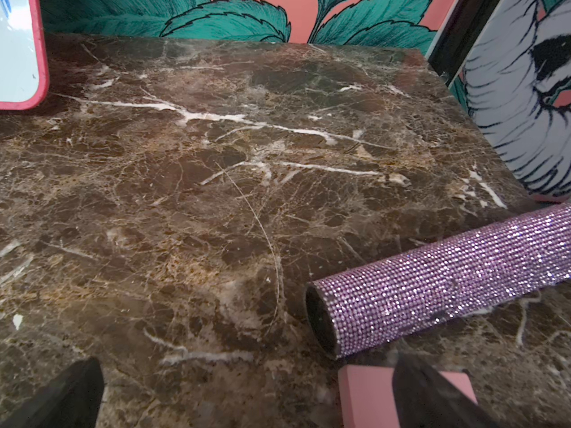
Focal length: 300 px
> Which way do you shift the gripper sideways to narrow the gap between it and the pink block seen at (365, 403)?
Right
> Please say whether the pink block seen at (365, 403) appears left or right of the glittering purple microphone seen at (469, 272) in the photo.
Left
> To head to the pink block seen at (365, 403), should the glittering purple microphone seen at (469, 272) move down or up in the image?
Down
